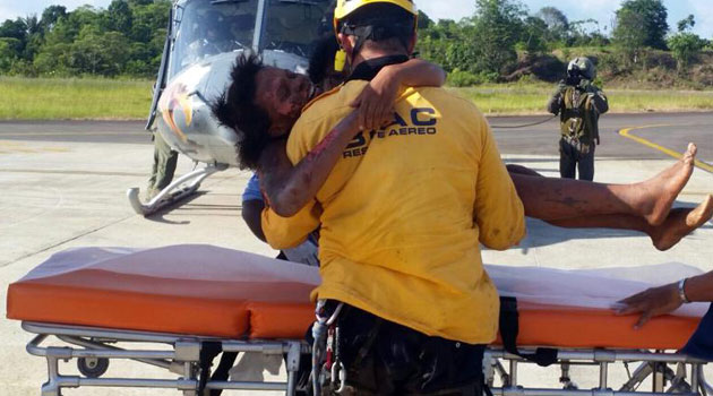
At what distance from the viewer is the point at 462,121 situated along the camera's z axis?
2.12m

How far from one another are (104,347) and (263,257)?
654 mm

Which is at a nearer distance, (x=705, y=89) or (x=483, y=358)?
(x=483, y=358)

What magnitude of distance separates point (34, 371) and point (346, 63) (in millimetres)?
2723

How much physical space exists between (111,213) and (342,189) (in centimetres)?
726

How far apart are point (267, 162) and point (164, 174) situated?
766 cm

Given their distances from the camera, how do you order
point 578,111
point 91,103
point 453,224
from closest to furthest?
point 453,224
point 578,111
point 91,103

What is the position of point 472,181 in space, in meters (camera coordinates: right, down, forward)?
(0.30, -0.04, 2.17)

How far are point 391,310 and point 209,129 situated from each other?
17.4 feet

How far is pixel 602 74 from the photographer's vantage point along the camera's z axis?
7694 cm

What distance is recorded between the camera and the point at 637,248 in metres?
7.33

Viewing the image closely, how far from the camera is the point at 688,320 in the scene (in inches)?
106

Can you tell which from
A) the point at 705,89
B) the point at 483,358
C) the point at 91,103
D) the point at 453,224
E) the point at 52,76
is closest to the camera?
the point at 453,224

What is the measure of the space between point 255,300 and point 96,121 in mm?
25505

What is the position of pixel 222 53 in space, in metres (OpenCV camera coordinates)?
(-1.29, -1.38, 7.91)

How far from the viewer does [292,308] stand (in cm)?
265

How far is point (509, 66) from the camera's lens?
75.1 m

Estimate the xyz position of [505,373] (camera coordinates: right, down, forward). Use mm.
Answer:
(543, 643, 3014)

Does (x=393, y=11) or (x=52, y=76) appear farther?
(x=52, y=76)

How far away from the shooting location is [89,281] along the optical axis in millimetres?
2752

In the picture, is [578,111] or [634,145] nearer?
[578,111]

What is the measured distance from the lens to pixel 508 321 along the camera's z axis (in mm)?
2580

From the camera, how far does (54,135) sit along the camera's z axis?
2034 centimetres
